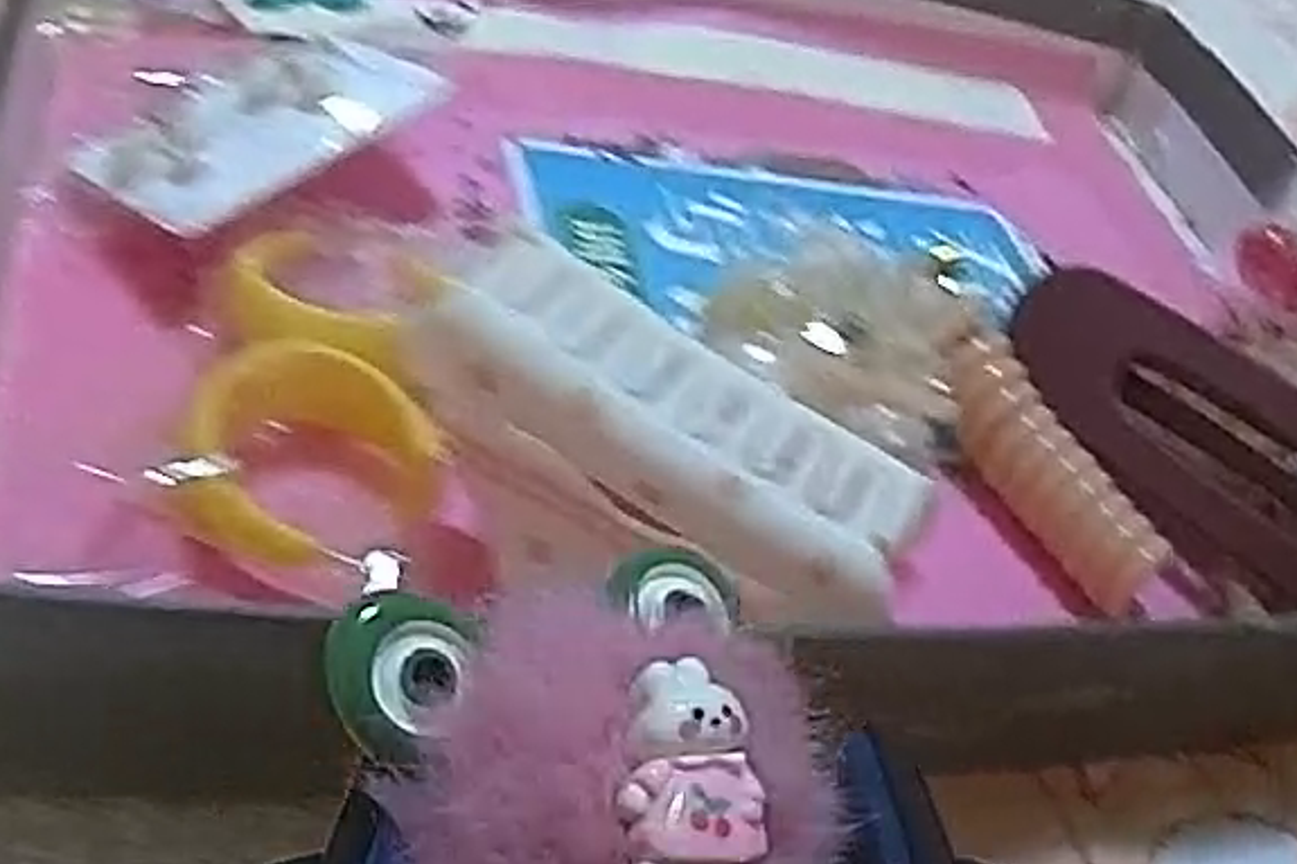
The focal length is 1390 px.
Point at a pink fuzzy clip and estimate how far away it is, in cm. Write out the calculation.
Pixel: (625, 792)
Edge pixels: (389, 807), (821, 748)
Span in pixels = √((821 - 389)² + (807 - 748)²) = 436 px
Real span ≈ 3.3 cm
Distance = focal length × real span / span in pixels = 1390 × 3.3 / 436 = 10.5 cm
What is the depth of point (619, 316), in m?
0.19
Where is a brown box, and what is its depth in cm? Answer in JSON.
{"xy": [37, 682], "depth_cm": 14.2}
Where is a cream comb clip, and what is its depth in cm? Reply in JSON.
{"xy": [601, 427], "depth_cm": 18.0}
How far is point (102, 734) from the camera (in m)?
0.15
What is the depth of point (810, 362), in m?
0.22
